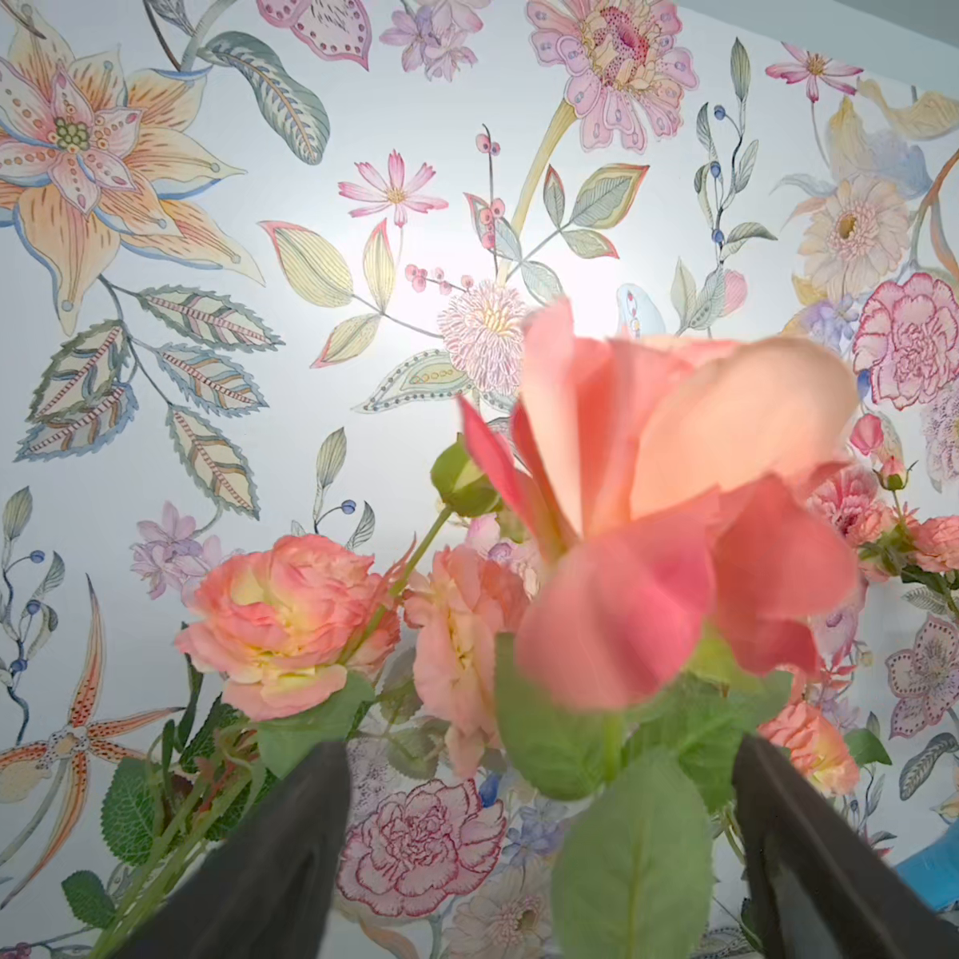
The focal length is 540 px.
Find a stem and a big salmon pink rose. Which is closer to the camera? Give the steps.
Stem: pixel (196, 37), depth ≈ 41.0 cm
Big salmon pink rose: pixel (282, 604), depth ≈ 18.6 cm
Compare the depths: 18.6 < 41.0
Closer to the camera: big salmon pink rose
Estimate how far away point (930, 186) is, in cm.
61.1
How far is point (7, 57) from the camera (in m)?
0.381
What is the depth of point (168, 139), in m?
0.413
